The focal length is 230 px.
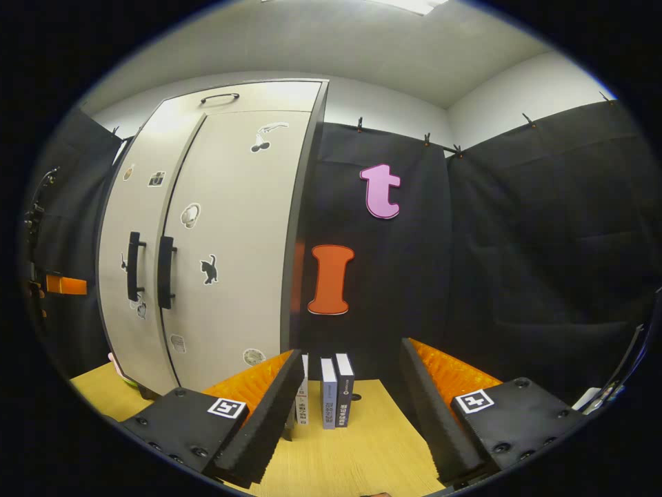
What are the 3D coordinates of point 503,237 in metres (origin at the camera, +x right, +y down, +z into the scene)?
(0.742, -0.062, 0.735)

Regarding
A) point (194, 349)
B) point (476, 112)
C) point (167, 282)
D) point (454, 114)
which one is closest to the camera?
point (167, 282)

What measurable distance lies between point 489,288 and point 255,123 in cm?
107.2

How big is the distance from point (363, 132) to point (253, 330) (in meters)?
1.149

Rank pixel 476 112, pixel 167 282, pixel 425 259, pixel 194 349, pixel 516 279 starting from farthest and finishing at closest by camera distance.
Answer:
pixel 476 112 > pixel 425 259 > pixel 516 279 > pixel 194 349 > pixel 167 282

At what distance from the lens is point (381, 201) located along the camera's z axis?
97.8 cm

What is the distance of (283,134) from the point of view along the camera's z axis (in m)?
0.412

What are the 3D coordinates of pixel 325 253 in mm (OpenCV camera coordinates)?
(-25, 25, 924)

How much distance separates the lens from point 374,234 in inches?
37.96

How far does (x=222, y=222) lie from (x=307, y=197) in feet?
0.694

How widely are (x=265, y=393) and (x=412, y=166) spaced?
1.198m

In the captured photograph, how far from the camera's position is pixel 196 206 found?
356 mm

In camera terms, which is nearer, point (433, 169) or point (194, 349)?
point (194, 349)

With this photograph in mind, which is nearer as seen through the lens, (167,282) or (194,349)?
(167,282)

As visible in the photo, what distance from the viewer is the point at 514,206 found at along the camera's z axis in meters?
0.678

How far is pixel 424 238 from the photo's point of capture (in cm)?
98.0

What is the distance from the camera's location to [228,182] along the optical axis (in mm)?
374

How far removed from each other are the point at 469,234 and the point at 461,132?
4.450ft

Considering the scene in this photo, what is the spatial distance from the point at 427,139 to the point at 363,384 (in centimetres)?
151.0

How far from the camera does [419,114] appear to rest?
1592 millimetres

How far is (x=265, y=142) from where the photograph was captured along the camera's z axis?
400 mm

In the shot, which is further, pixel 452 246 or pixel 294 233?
pixel 452 246

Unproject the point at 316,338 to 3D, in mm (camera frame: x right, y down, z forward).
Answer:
(-67, 450, 898)
